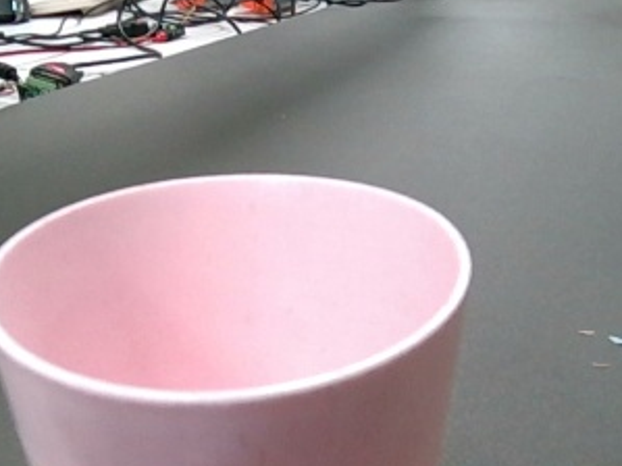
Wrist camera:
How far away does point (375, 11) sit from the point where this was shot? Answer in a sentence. It's 117.8 centimetres away.
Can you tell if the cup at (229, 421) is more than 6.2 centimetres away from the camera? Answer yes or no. Yes
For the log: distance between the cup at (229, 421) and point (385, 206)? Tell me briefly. Estimated: 6.0 centimetres.
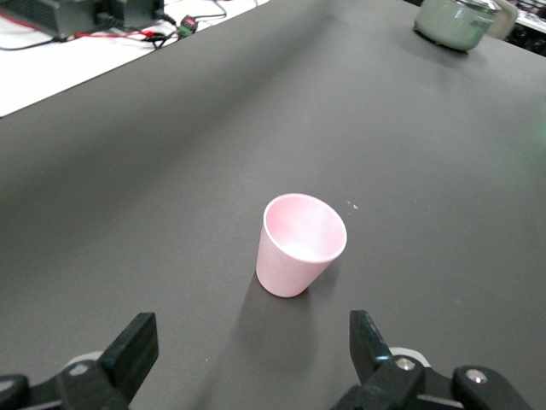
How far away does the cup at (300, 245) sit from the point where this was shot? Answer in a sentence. It's 32.8 centimetres away.
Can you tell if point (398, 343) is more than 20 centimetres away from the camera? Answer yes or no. Yes
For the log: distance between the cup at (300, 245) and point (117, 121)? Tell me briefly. Estimated: 30.9 centimetres.
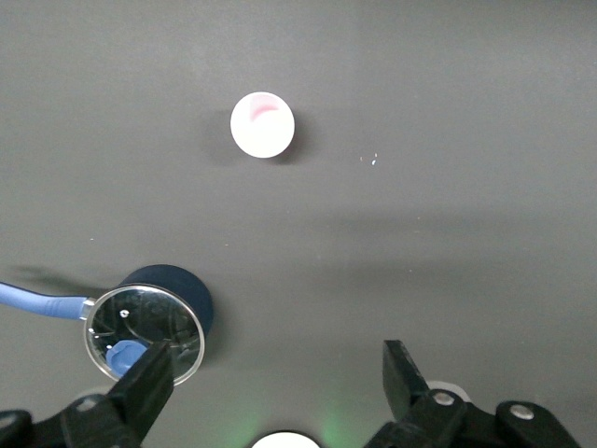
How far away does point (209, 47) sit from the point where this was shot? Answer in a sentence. It's 48.0 centimetres away.
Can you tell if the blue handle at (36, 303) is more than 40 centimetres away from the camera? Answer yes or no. Yes
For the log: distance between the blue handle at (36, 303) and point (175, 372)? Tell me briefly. Estimated: 21.1 centimetres.
